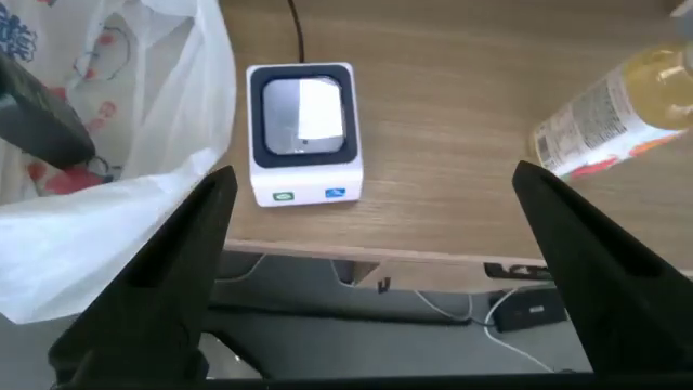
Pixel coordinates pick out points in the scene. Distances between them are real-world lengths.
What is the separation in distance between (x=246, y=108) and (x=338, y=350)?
0.793 metres

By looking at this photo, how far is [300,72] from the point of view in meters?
0.299

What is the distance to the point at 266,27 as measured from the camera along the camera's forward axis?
0.403m

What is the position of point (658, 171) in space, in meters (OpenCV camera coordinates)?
(0.355, -0.025, 0.393)

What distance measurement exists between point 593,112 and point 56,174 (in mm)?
480

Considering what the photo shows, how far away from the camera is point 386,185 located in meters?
0.347

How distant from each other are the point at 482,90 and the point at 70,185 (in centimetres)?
42.9

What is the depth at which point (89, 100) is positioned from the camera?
351mm

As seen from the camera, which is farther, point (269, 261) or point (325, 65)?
point (269, 261)

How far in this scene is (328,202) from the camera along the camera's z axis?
1.074 feet

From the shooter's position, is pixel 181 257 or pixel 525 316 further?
pixel 525 316

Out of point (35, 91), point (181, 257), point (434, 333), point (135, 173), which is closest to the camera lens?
point (181, 257)

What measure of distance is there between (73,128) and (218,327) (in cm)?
77.0

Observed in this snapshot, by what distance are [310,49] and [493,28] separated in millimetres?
231

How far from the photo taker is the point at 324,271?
1.025m

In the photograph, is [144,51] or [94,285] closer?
[94,285]

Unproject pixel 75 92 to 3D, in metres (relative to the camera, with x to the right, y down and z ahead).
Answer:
(-0.268, -0.101, 0.350)

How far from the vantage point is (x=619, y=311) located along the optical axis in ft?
0.234

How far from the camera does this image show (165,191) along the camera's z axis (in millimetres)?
275

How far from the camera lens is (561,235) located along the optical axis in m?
0.092

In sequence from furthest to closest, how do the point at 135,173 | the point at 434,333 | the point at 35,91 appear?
the point at 434,333 > the point at 135,173 > the point at 35,91

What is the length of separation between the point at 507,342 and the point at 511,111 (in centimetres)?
86.3

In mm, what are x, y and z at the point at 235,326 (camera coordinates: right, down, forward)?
(-292, 357, 950)
